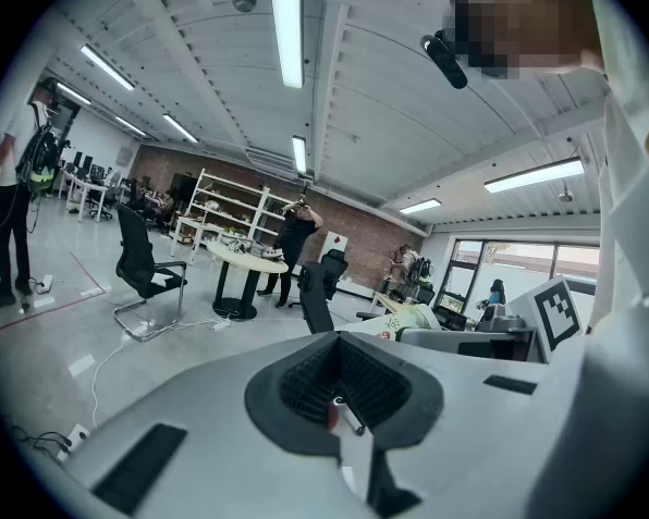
**Question:** Camera distance of the point at (368, 280)? Report lengths in m.
**Answer:** 5.09 m

**Question:** Is the point at (267, 323) farther from the camera than the point at (374, 254)?
**Answer:** No

**Question:** i need the depth for the point at (315, 160)
Report lengths in m.
**Answer:** 3.08 m

**Question:** what is distance of the point at (283, 186) to the camera
Report lengths in m.
**Answer:** 4.46 m

